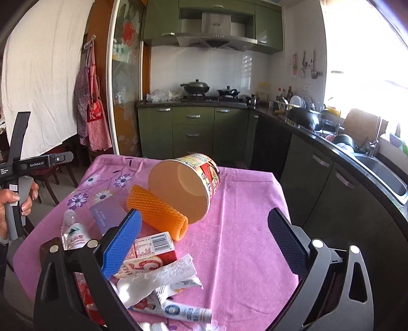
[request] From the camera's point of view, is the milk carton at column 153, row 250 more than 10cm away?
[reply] yep
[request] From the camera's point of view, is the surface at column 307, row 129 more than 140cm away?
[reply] nope
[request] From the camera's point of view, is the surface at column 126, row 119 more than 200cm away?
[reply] nope
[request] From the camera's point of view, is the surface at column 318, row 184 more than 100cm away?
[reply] nope
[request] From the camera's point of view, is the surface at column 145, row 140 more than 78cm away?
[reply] yep
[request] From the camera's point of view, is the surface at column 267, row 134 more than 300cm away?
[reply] nope
